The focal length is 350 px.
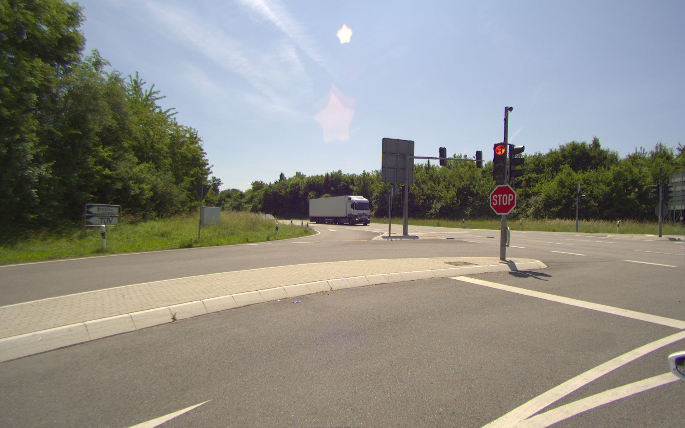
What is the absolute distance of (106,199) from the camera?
59.3 ft

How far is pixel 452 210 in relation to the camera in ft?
186

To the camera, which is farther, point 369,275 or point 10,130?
point 10,130

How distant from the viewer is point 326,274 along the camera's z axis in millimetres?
7587

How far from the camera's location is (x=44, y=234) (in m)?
13.7

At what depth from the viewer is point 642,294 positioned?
270 inches

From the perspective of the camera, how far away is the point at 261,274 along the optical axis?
7677 millimetres

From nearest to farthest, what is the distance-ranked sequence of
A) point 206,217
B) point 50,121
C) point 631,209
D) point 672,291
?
1. point 672,291
2. point 50,121
3. point 206,217
4. point 631,209

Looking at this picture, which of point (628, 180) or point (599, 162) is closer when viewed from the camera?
point (628, 180)

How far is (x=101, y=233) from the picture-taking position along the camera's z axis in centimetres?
1299

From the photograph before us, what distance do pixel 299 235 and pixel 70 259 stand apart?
12853 mm

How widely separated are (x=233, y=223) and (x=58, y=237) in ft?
33.4

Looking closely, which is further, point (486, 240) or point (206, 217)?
point (206, 217)

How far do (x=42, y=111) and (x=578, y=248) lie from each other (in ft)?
78.5

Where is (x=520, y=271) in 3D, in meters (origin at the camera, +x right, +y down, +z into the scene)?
(4.65, 1.39, 9.32)

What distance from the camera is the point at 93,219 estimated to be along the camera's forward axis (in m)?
15.6

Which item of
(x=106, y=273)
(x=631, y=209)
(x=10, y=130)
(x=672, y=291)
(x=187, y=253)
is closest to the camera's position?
(x=672, y=291)

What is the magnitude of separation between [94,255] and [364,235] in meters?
14.9

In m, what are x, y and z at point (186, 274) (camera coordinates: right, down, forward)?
(-3.45, 1.22, 7.65)

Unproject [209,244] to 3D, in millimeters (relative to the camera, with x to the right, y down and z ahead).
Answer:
(-6082, 1222, 15791)

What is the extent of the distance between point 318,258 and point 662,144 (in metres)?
57.8

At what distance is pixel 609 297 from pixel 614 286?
4.06 ft

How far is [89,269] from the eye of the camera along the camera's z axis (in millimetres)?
9004
